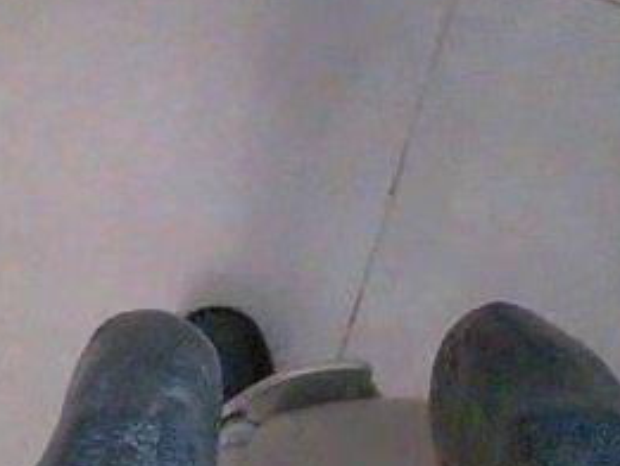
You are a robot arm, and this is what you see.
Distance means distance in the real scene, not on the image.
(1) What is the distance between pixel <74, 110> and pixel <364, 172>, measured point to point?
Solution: The real-world distance between pixel <74, 110> and pixel <364, 172> is approximately 191 mm.
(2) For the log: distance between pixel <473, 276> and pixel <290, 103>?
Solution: Measured point to point, pixel <473, 276> and pixel <290, 103> are 165 mm apart.
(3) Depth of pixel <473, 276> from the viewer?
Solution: Seen from the camera, pixel <473, 276> lies at a depth of 635 mm.
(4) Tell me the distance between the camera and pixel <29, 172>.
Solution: The range from the camera to pixel <29, 172> is 603 mm.
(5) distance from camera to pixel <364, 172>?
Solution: Pixel <364, 172> appears at a camera distance of 630 mm.
